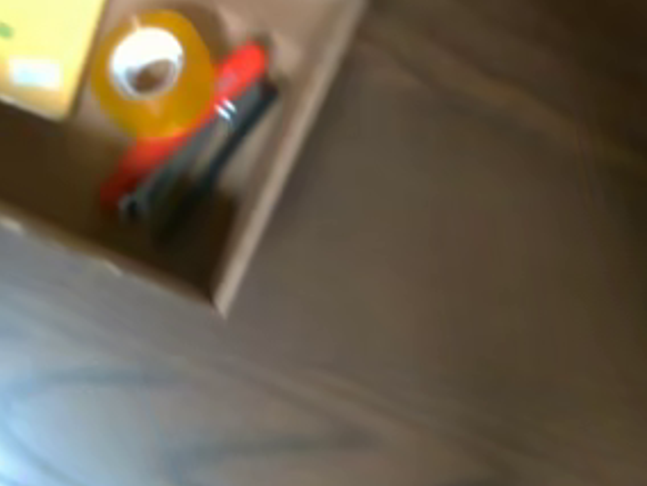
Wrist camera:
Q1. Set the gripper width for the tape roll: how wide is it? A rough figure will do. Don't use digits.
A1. six centimetres

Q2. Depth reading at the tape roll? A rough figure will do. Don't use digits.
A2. thirty-four centimetres

